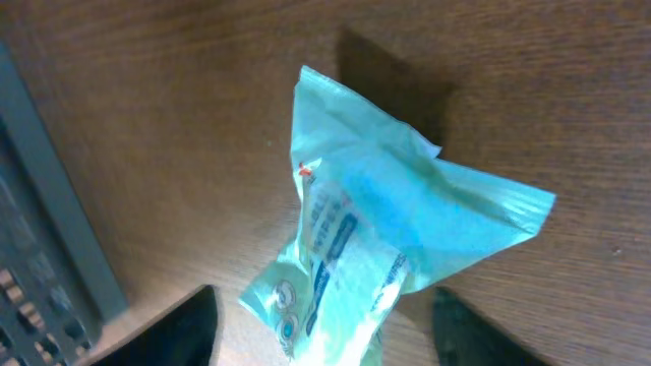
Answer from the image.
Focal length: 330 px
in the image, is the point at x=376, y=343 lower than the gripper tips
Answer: Yes.
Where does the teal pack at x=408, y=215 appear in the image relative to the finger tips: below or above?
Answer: In the image, the teal pack at x=408, y=215 is above the finger tips.
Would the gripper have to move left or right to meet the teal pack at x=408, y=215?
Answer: It's right for the teal pack at x=408, y=215.
